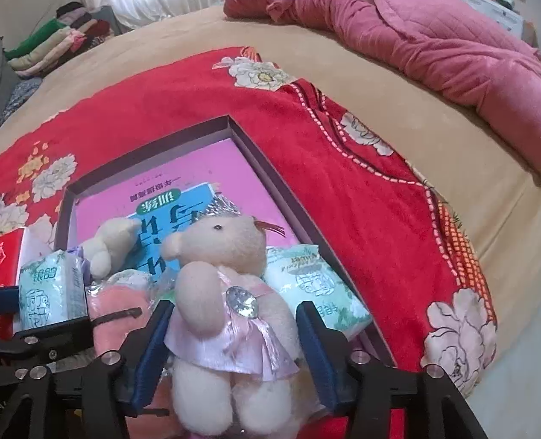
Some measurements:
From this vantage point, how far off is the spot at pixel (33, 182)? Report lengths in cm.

Depth: 33.1 centimeters.

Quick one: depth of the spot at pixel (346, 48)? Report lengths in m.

Its depth is about 0.546 meters.

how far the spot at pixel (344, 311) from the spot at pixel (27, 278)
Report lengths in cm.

~19.2 centimeters

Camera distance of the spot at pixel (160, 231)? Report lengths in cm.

Depth: 23.8 centimeters.

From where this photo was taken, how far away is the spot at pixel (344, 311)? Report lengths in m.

It's 0.135 meters away.

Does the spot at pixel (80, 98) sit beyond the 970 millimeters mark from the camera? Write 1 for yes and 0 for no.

0

